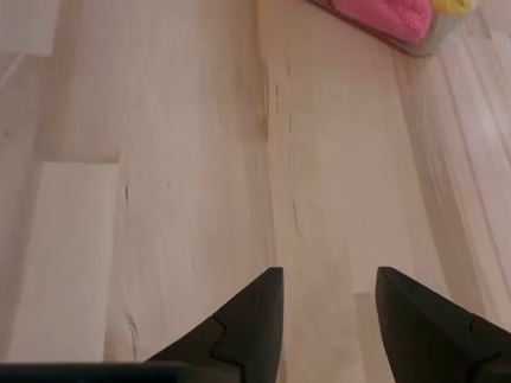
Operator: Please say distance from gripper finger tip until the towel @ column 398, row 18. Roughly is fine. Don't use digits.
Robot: Eleven inches.
